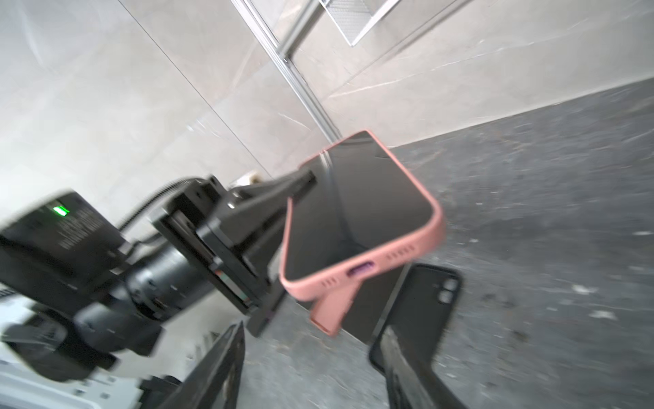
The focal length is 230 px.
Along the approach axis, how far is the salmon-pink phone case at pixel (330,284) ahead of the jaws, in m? 0.007
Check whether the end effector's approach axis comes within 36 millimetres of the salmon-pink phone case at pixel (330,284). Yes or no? yes
